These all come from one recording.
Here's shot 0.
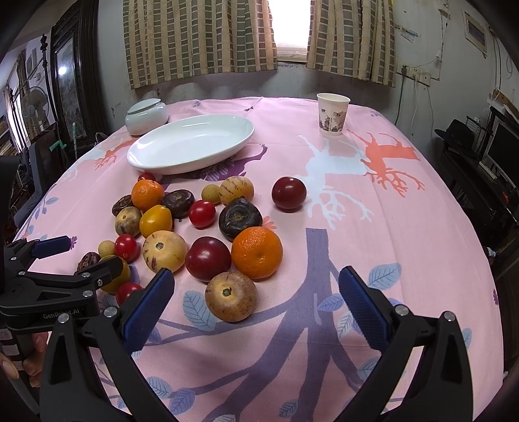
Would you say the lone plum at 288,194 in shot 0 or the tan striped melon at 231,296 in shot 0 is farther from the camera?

lone plum

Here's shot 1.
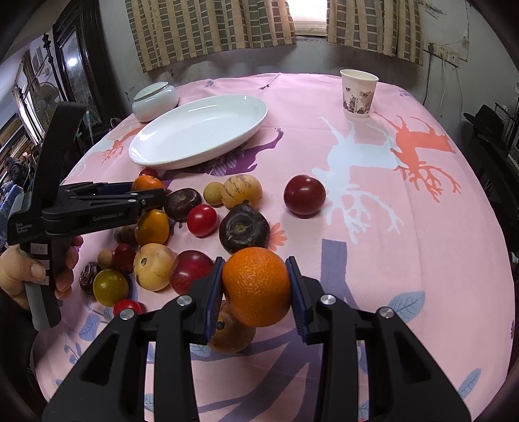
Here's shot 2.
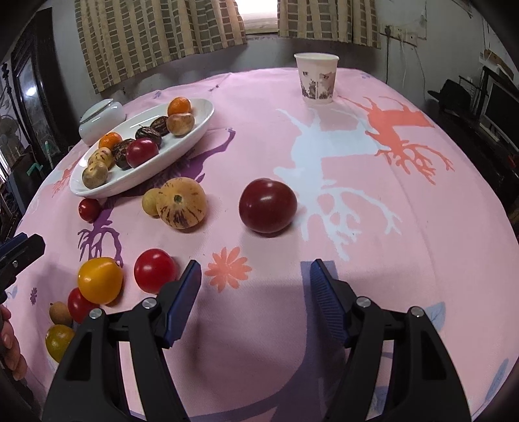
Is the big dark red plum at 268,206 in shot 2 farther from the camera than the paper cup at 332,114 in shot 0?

no

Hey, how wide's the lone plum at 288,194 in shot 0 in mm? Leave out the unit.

40

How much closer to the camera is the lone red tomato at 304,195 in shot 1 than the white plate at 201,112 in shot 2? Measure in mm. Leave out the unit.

103

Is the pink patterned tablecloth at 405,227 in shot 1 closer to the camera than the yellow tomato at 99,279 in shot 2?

no

